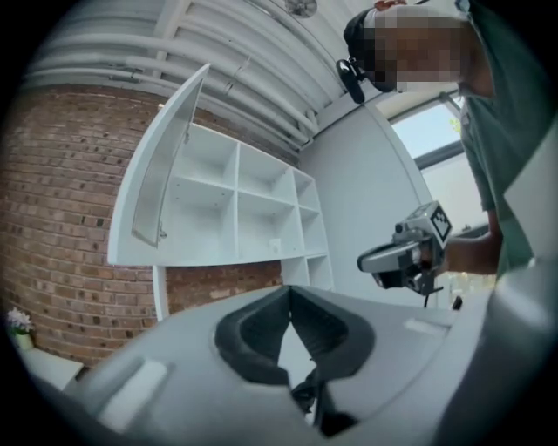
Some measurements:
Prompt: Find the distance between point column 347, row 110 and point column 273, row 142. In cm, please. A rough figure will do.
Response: The distance is about 95 cm.

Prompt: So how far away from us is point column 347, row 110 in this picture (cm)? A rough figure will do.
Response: Maybe 114 cm.

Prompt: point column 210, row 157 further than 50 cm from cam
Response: Yes

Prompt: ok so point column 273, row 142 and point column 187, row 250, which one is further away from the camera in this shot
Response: Looks like point column 273, row 142.

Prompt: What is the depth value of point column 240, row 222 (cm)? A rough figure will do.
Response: I'd say 80 cm.

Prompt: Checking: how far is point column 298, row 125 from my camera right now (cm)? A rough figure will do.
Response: Maybe 147 cm.

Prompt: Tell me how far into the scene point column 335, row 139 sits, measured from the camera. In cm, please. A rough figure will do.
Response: It's 133 cm away.

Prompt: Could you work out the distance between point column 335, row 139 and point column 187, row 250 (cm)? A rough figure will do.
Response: About 171 cm apart.

